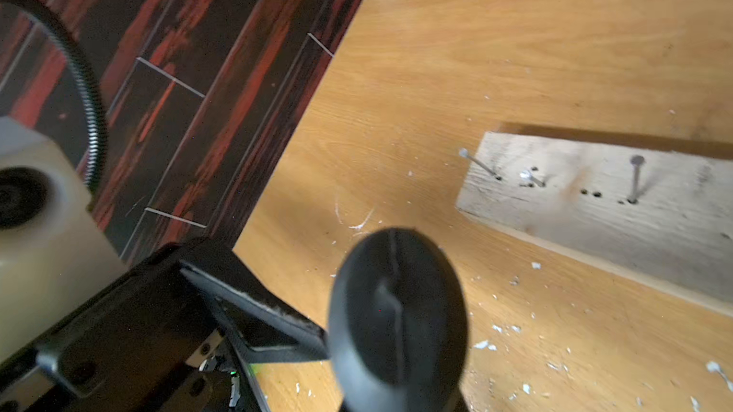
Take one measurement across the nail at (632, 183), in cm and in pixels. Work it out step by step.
Physical size ≈ 3.1 cm
Edges: (629, 202), (638, 155)
Size in pixels = sqrt((638 - 629)^2 + (202 - 155)^2) = 48 px
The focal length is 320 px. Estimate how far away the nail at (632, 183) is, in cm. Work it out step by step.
Distance from the camera = focal length * physical size / size in pixels = 320 * 3.1 / 48 = 20.7 cm
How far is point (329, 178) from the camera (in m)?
0.531
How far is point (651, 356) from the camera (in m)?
0.216
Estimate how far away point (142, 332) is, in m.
0.127
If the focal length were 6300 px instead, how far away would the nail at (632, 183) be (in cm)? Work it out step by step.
Distance from the camera = focal length * physical size / size in pixels = 6300 * 3.1 / 48 = 406.9 cm
